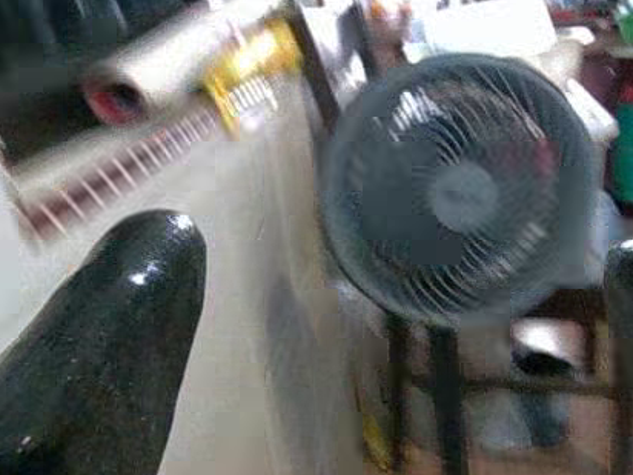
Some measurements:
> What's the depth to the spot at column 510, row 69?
Roughly 52.9 centimeters.
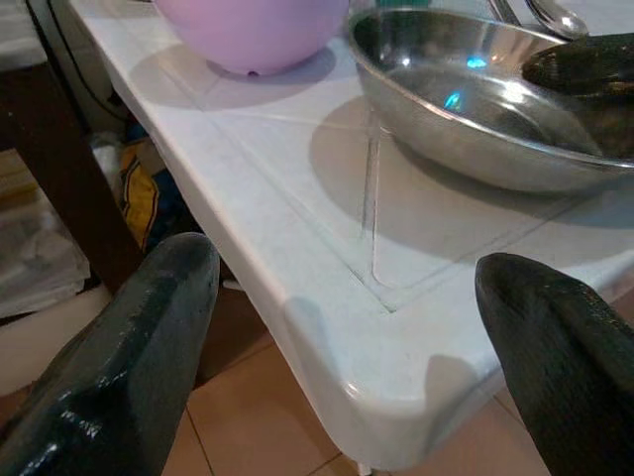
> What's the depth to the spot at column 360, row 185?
Roughly 19.1 centimeters.
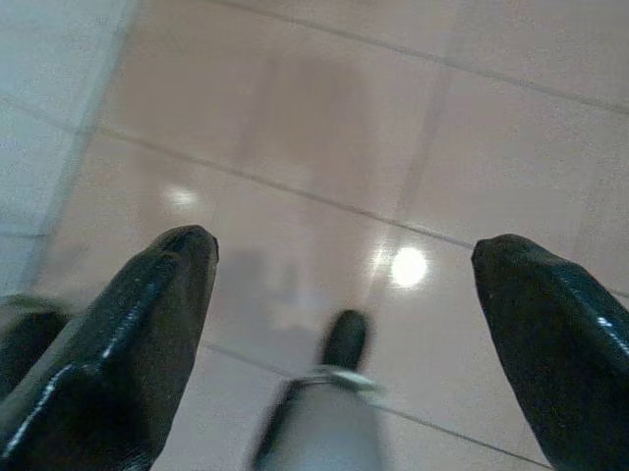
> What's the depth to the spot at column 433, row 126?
Roughly 64.4 centimeters.
